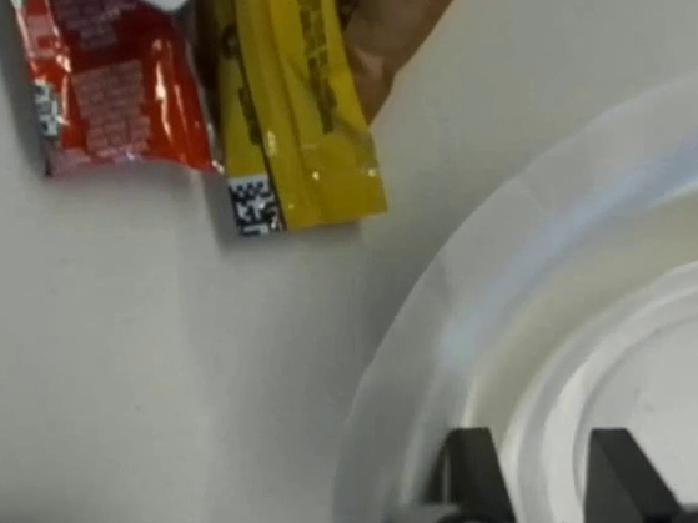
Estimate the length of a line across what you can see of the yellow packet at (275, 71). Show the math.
Actual span ≈ 2.3 cm
Endpoints: (217, 82), (345, 60)
Span in the image = √((345 - 217)² + (82 - 60)²) = 130 px
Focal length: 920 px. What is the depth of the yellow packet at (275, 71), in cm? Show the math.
Depth = focal length · actual span / span in the image = 920 · 2.3 / 130 = 16.3 cm
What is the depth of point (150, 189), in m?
0.183
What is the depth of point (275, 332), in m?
0.189
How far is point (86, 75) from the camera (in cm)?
16.6
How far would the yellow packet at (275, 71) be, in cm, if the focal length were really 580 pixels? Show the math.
Depth = focal length · actual span / span in the image = 580 · 2.3 / 130 = 10.3 cm
